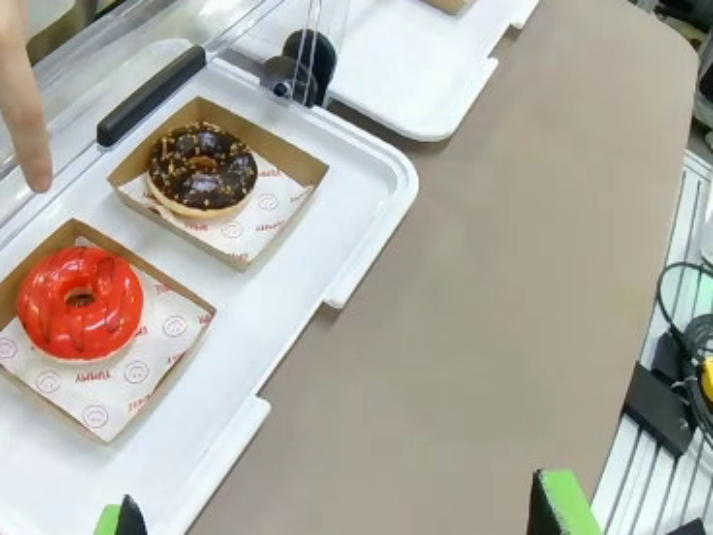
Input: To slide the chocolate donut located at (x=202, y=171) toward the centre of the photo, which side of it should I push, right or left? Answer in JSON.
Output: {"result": "left"}
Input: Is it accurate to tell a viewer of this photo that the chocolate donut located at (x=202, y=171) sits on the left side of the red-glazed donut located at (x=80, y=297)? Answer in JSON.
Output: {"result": "no"}
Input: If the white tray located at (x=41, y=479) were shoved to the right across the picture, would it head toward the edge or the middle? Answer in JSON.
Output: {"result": "the middle"}
